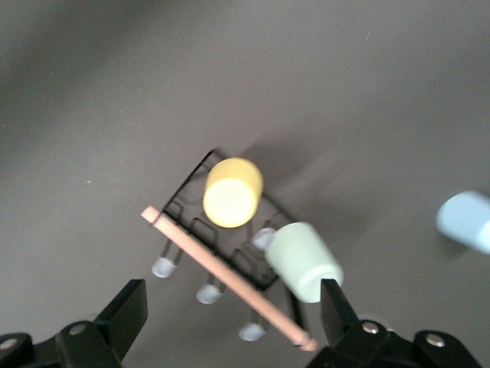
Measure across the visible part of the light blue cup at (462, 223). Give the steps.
True size ≈ 8.3 cm
Endpoints: (462, 192), (462, 244)
Apparent size = 244 − 192 = 52 px
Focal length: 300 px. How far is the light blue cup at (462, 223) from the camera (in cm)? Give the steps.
Distance = focal length × true size ÷ apparent size = 300 × 8.3 ÷ 52 = 47.9 cm
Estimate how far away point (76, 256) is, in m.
0.502
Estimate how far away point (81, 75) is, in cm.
43.3
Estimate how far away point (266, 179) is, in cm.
47.3
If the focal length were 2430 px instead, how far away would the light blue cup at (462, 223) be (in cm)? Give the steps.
Distance = focal length × true size ÷ apparent size = 2430 × 8.3 ÷ 52 = 387.9 cm
